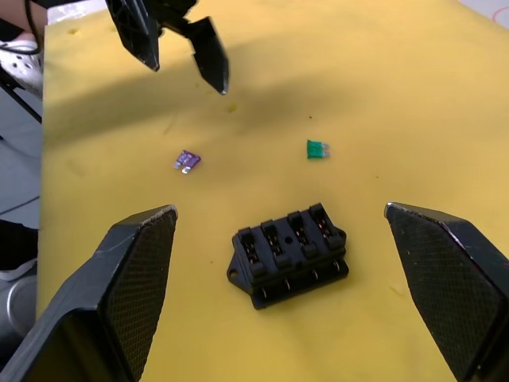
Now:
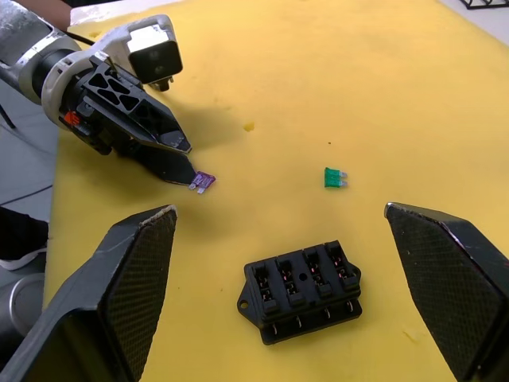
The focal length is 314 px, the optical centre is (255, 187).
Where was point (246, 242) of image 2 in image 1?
[233, 215]
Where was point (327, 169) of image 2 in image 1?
[309, 142]
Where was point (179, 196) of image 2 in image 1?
[165, 177]
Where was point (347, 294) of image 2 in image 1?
[332, 253]
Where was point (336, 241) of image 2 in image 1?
[319, 204]
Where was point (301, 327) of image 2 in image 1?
[290, 289]
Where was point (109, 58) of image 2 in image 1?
moved
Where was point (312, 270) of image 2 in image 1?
[297, 233]
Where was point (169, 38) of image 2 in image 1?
moved
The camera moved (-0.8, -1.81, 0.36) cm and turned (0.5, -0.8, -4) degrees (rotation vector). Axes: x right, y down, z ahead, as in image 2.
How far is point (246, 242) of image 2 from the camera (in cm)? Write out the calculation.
Match in image 1: (233, 215)
Lens distortion: small
With the camera's turn undone = (233, 215) rotated by (-0.5, 0.8, 4) degrees = (235, 216)
Disparity in y = 216 - 242 = -26 px
Pixels from centre = 216 - 187 = 29 px
Depth = (focal length * move down - pixels from centre * move ahead) / disparity = (314 * (-1.81) - 29 * 0.36) / (-26) = (-568.34 - 10.44) / (-26) = -578.78 / (-26) = 22.3 cm
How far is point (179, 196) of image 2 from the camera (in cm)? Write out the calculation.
Match in image 1: (165, 177)
Lens distortion: small
With the camera's turn undone = (165, 177) rotated by (-0.5, 0.8, 4) degrees = (171, 174)
Disparity in y = 174 - 196 = -22 px
Pixels from centre = 174 - 187 = -13 px
Depth = (focal length * move down - pixels from centre * move ahead) / disparity = (314 * (-1.81) - (-13) * 0.36) / (-22) = (-568.34 - (-4.68)) / (-22) = -563.66 / (-22) = 25.6 cm
